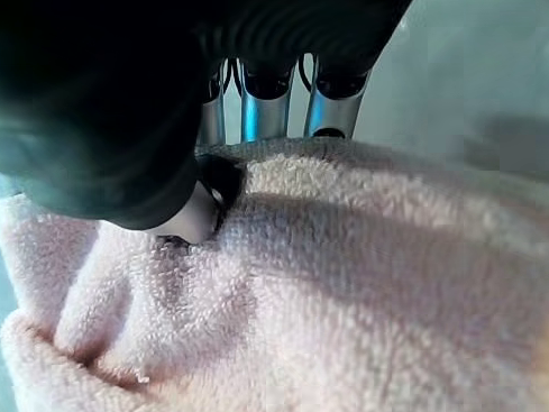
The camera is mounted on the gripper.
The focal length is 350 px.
Checking: how far is pixel 188,273 from my camera right now, in millimeters? Digits only.
Answer: 90
Check whether pixel 31,138 lies at a greater depth than pixel 347,121.
Answer: No.
Tell me how far into the scene pixel 497,25 sits, measured from the camera. Use millimeters. Digits only.
Answer: 160
How far would I have to move to get from pixel 181,298 to pixel 31,138 in a straight line, in millimeters? Digits only.
Answer: 52
Camera distance of pixel 257,107, in millimeters? Digits only.
Answer: 118
What's the distance to pixel 181,298 from the camera position, in millimeters? Digits only.
Answer: 89
